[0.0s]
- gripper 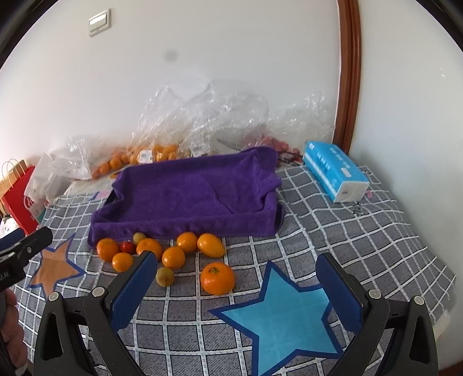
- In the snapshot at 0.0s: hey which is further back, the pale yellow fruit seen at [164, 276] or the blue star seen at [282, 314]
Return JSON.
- {"result": "pale yellow fruit"}
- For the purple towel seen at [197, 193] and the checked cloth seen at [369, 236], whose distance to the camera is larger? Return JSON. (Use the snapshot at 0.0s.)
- {"result": "purple towel"}
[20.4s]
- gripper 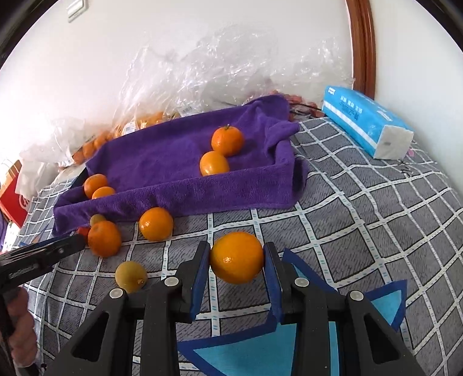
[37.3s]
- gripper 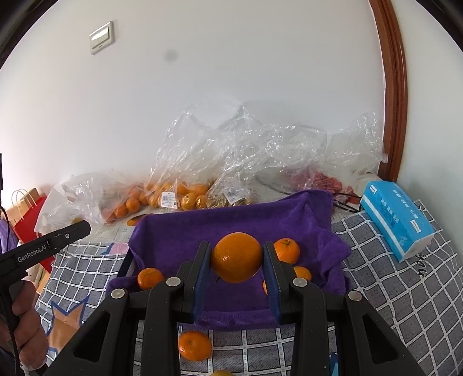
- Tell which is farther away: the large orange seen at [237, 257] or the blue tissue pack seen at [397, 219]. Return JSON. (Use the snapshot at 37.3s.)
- {"result": "blue tissue pack"}
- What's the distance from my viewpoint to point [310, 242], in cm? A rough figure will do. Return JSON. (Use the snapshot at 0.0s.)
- {"result_cm": 25}
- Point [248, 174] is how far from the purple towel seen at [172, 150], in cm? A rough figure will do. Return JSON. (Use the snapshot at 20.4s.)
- {"result_cm": 18}
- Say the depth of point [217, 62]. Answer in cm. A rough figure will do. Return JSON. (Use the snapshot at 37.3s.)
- {"result_cm": 36}
